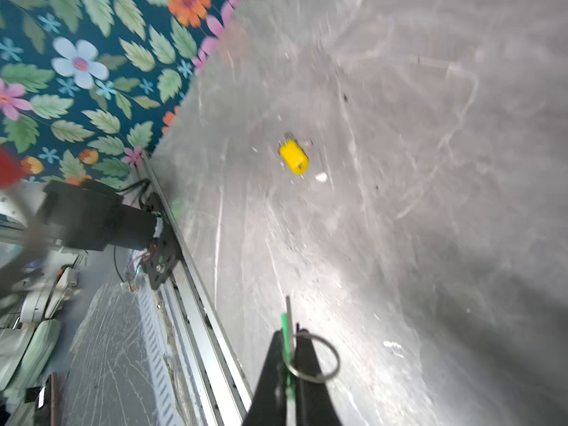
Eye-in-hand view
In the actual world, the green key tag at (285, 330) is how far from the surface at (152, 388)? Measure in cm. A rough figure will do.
32 cm
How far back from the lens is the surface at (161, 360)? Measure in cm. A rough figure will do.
32 cm
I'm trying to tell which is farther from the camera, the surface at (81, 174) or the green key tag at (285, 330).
the surface at (81, 174)
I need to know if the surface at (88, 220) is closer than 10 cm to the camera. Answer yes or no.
no
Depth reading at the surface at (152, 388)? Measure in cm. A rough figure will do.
31 cm
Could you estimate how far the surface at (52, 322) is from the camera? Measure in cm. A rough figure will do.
58 cm
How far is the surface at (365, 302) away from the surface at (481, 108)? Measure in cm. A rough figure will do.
16 cm
